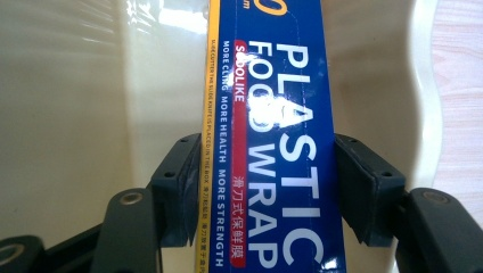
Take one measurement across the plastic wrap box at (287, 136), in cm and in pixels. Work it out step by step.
Real span ~ 4.9 cm
Edges: (202, 136), (334, 136)
Apparent span = 334 - 202 = 132 px
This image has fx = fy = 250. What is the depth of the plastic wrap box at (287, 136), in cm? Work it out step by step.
Distance from the camera = focal length * real span / apparent span = 250 * 4.9 / 132 = 9.3 cm
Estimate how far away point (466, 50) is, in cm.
24.0
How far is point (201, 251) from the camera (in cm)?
7.8
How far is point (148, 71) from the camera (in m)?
0.208
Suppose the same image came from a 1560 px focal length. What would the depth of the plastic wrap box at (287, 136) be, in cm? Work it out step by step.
Distance from the camera = focal length * real span / apparent span = 1560 * 4.9 / 132 = 57.9 cm
